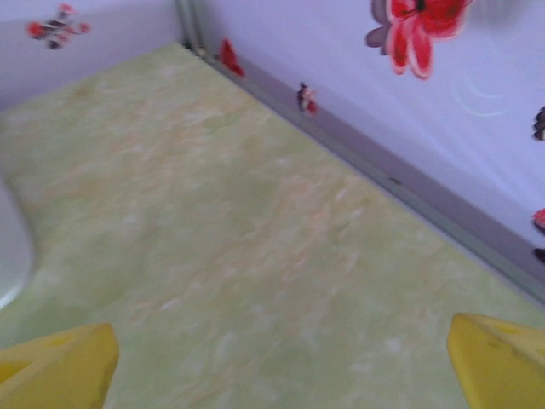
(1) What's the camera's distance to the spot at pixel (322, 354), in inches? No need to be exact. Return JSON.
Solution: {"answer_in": 9}
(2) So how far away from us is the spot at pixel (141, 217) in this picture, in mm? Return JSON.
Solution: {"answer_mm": 307}
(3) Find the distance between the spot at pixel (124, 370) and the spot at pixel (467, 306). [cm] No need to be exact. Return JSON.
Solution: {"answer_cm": 25}
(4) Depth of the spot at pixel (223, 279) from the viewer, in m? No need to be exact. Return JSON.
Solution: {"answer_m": 0.27}
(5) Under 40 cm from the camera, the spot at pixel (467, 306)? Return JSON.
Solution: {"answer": true}
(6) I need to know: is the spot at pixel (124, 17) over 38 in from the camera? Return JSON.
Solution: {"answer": false}
